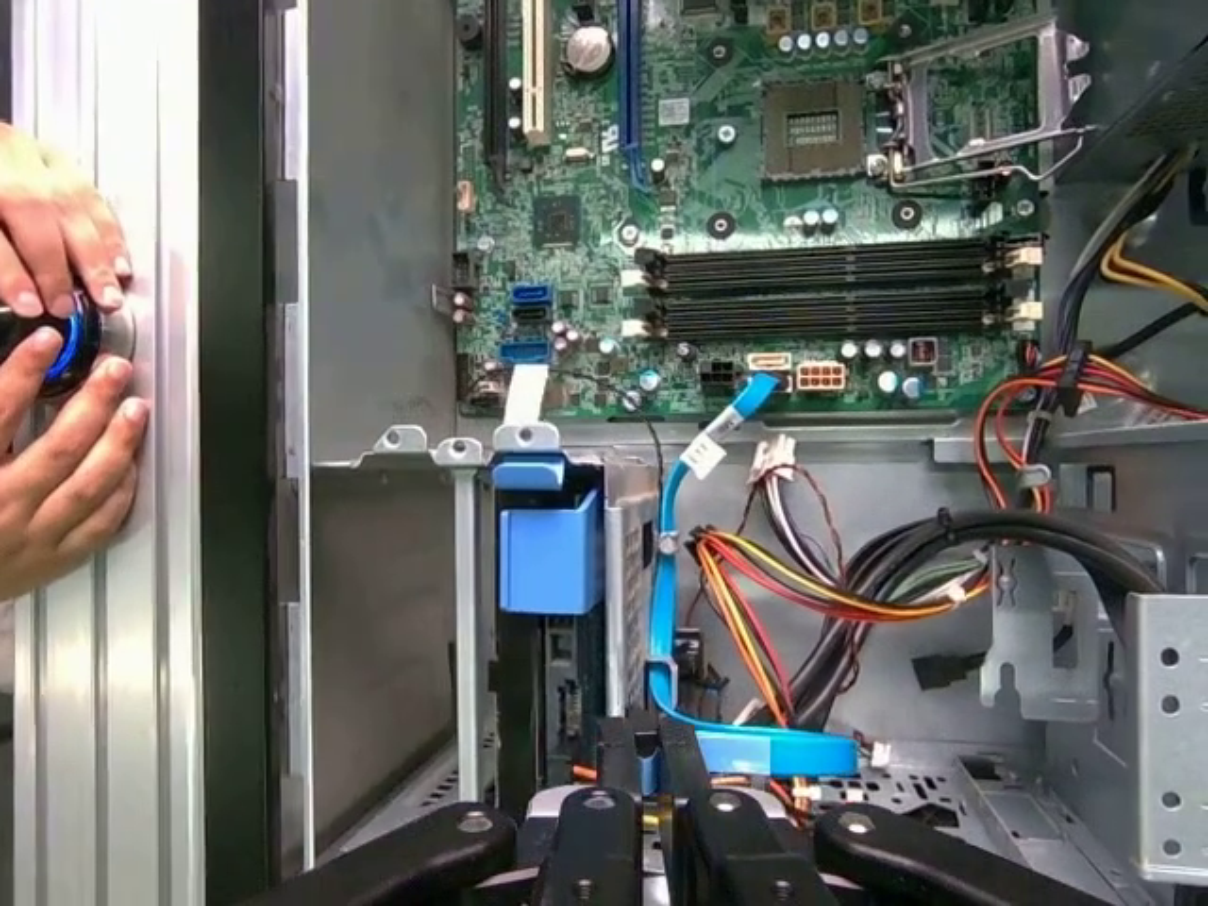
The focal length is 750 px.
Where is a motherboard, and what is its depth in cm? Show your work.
Location: (714, 189)
Opposite edges: (457, 210), (1040, 210)
Size in the image = 1040 - 457 = 583 px
Physical size: about 24.2 cm
Distance = focal length * physical size / size in the image = 750 * 24.2 / 583 = 31.1 cm
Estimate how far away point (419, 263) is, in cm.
31.1
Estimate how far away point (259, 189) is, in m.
0.185
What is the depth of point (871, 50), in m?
0.304
